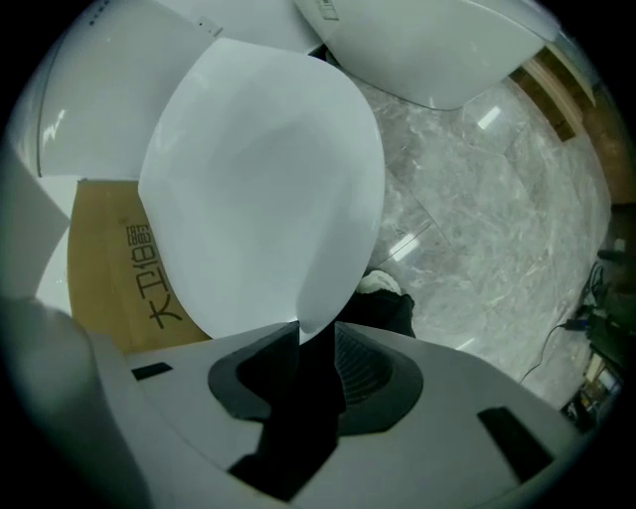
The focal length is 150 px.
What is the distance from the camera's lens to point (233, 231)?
134 mm

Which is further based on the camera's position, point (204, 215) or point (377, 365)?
point (204, 215)

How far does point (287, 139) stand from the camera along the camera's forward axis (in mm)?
109

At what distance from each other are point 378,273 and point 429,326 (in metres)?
0.30

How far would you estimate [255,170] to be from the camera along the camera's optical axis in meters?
0.12

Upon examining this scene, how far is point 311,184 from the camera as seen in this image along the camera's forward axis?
0.364 feet

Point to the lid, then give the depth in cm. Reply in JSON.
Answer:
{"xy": [259, 179], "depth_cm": 12.1}

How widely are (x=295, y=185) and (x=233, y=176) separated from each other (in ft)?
0.23

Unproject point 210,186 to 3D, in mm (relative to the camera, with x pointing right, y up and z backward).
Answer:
(-116, 70, -132)

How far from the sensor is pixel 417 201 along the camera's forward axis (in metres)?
0.40

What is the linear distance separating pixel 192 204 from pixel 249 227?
0.287 feet

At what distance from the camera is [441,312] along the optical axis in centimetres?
41.7

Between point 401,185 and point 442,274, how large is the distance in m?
0.32

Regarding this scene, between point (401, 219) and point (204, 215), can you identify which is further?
point (401, 219)

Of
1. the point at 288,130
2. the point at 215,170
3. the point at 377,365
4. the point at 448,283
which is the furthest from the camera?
the point at 448,283

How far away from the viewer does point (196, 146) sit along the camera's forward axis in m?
0.12

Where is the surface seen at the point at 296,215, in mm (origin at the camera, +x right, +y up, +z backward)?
(-18, 29, -118)

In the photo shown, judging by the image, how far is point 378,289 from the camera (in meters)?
0.42
